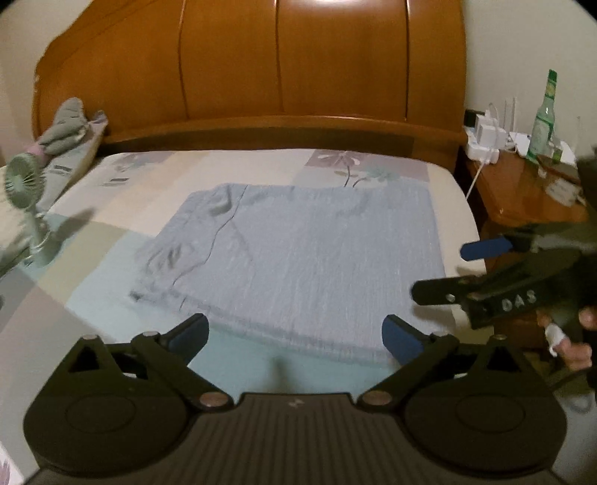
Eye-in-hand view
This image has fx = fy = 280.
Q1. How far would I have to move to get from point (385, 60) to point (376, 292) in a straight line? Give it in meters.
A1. Estimated: 0.416 m.

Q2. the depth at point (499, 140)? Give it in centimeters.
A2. Point (499, 140) sits about 40.1 cm away.

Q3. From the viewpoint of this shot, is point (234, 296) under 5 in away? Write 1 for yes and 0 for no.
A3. 0

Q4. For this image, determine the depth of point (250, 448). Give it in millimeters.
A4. 46 mm, roughly.

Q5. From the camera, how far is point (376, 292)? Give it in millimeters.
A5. I'd estimate 274 mm.

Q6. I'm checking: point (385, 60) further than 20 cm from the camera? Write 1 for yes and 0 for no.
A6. 1

